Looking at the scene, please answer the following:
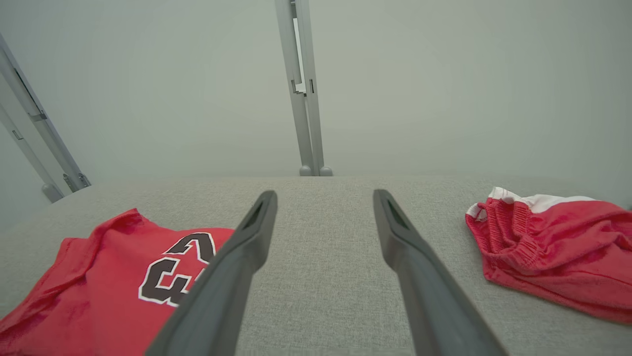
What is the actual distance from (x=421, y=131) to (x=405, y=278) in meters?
0.66

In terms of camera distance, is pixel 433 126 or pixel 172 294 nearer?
pixel 172 294

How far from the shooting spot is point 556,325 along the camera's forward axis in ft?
0.63

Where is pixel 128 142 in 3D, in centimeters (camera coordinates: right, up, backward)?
(-69.0, 12.7, -88.1)

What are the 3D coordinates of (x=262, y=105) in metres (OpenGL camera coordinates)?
(-0.157, 0.210, -0.720)

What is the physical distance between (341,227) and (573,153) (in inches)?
27.87

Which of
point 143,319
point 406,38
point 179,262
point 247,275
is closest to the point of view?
point 247,275

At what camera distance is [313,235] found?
0.32 m

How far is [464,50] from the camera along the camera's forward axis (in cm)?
54.9

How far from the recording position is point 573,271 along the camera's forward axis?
197mm

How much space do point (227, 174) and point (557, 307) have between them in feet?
2.79

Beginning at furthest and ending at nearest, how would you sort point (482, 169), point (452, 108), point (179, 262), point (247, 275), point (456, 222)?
point (482, 169) → point (452, 108) → point (456, 222) → point (179, 262) → point (247, 275)

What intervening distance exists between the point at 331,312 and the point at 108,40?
0.96 metres

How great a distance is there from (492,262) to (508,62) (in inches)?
21.10

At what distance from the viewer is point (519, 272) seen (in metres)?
0.21

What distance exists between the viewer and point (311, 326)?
217 mm

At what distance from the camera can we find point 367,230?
0.31 m

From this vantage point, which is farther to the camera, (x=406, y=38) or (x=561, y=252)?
(x=406, y=38)

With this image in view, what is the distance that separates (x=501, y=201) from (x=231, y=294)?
317 mm

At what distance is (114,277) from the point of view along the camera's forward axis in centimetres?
23.6

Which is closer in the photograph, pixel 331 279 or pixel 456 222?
pixel 331 279

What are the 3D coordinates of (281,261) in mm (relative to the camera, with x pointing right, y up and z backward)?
(-40, -98, -281)

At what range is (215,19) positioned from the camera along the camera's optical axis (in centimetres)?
62.7
